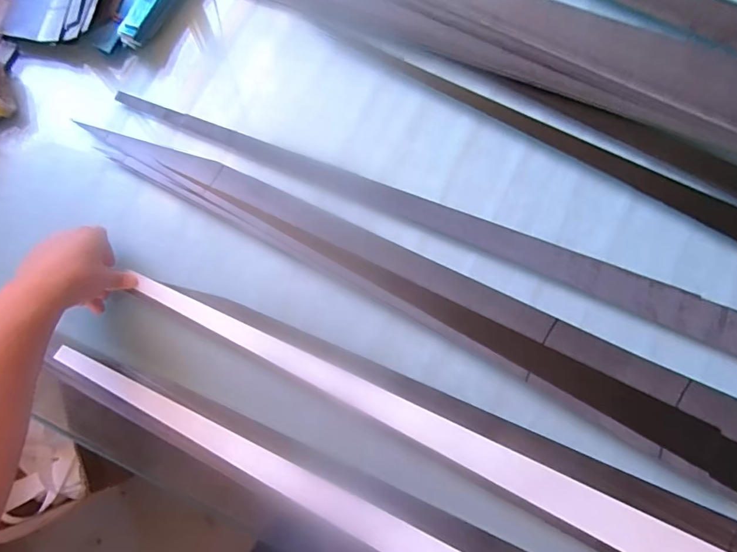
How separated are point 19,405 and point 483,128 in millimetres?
551

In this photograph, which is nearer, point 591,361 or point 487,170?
point 591,361

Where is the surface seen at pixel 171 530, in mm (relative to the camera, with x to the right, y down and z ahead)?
(-560, 719, 1198)

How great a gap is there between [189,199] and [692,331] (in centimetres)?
60.1

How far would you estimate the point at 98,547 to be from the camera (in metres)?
1.155

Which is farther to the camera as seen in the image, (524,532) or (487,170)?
(487,170)

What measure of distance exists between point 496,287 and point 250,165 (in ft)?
1.079

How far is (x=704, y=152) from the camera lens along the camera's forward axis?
21.62 inches

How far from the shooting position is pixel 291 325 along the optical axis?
1.622ft

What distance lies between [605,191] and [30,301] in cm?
61.3

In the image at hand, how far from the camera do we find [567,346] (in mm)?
481

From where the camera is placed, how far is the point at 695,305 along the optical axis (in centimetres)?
50.1

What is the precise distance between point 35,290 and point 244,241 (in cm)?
21.9

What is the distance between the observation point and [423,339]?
48.8 centimetres

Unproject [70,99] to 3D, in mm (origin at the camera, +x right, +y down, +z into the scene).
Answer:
(-394, -234, 553)

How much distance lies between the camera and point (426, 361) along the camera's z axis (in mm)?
486

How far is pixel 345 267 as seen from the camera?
1.660ft

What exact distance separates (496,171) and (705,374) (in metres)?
0.326

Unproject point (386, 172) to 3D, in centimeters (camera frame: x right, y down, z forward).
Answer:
(2.1, -12.9, 53.8)

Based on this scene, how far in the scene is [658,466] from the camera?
458 mm
